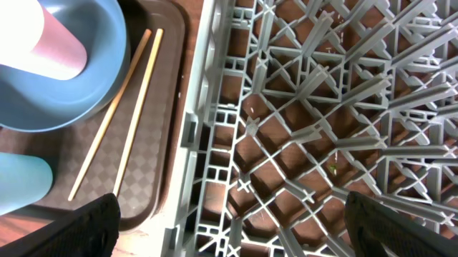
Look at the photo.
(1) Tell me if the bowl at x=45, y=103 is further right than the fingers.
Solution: No
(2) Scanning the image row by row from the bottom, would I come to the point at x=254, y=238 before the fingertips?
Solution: Yes
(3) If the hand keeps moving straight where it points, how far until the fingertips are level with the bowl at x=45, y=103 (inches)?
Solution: Roughly 8.6 inches
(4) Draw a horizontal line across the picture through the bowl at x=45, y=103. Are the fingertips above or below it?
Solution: Below
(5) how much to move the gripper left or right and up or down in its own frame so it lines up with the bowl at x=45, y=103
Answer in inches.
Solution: Left: 9.5 inches / down: 1.0 inches
